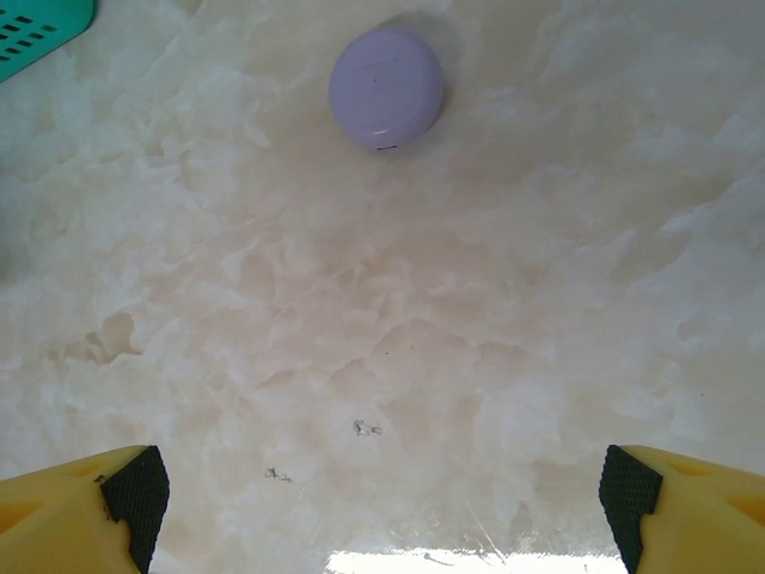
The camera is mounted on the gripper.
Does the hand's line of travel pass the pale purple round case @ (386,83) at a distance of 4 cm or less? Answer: no
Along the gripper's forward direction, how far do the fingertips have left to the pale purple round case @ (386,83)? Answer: Still 137 mm.
